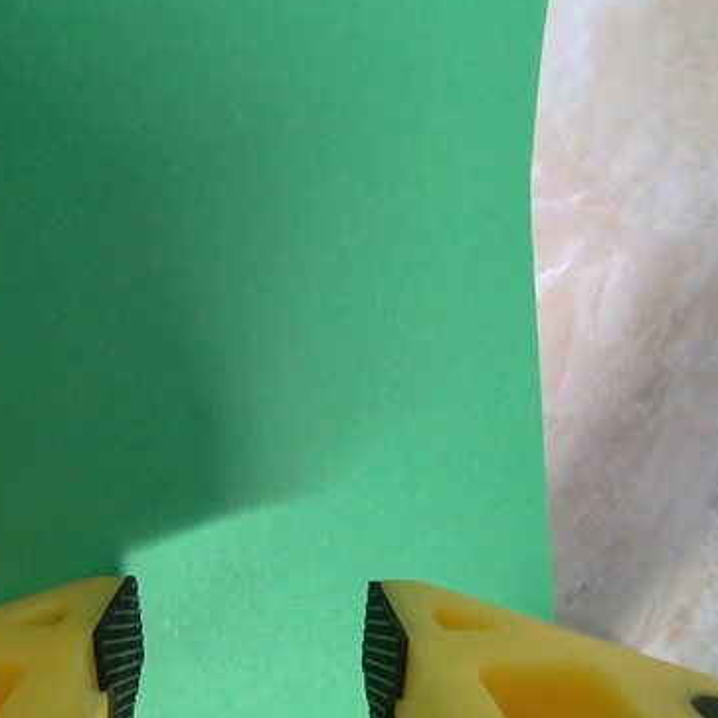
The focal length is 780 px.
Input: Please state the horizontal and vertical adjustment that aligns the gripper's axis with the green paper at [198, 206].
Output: Move 6 mm to the left and 47 mm up.
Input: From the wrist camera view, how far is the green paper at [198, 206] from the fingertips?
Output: The green paper at [198, 206] is 49 mm away.
